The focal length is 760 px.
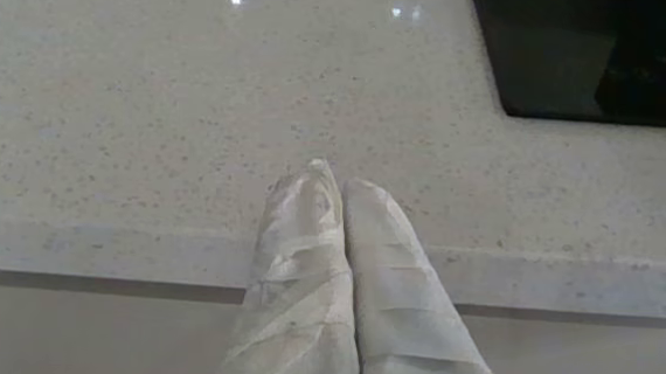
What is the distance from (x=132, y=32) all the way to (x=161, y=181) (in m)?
0.13

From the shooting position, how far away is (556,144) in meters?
0.42

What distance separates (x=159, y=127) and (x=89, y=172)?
4.7 cm

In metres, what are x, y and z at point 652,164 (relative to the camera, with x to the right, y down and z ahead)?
(0.166, -0.011, 0.415)

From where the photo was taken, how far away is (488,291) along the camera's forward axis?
369mm

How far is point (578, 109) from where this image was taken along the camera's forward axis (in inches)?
17.31

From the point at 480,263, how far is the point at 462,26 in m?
0.19

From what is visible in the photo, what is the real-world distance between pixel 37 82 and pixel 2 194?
8.7cm

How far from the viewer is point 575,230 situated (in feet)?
1.22

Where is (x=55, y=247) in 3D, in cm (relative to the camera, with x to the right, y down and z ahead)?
(-13.1, 2.8, 34.7)

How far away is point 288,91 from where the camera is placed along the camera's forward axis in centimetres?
42.8

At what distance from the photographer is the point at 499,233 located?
366mm

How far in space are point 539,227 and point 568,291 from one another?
3.3 centimetres

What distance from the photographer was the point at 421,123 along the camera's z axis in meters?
0.42

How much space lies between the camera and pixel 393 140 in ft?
1.34

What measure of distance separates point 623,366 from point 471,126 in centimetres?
15.4

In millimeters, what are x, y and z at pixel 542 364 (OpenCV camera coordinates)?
(113, 97, 420)

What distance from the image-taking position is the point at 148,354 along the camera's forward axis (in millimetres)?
411
